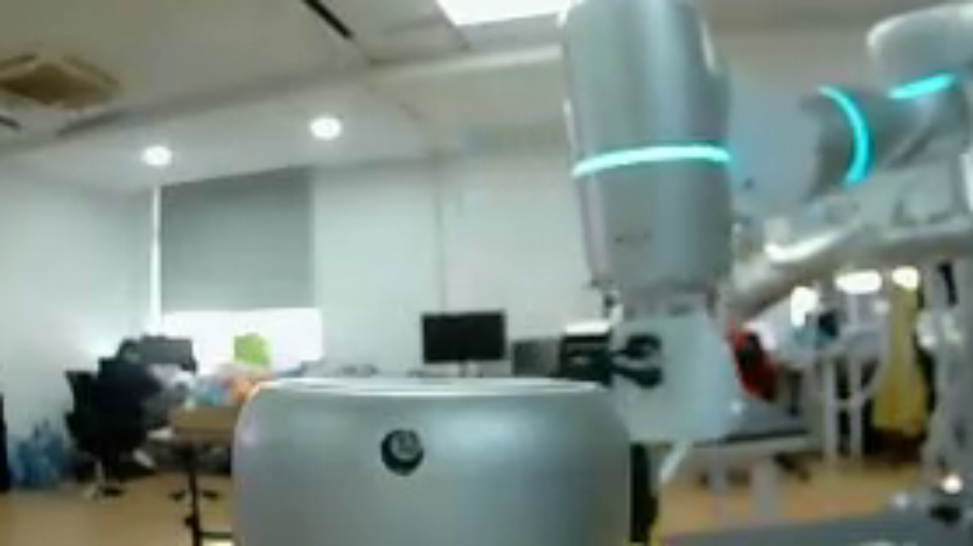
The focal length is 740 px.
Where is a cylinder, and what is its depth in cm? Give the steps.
Location: (649, 89)
Endpoints: (571, 153), (724, 134)
Span in pixels = sqrt((724 - 571)**2 + (153 - 134)**2) = 154 px
Physical span ~ 9.6 cm
Distance from the camera = focal length * physical span / span in pixels = 740 * 9.6 / 154 = 46.1 cm
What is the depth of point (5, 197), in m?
4.795
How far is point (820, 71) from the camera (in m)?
4.141
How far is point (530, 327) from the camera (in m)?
5.035
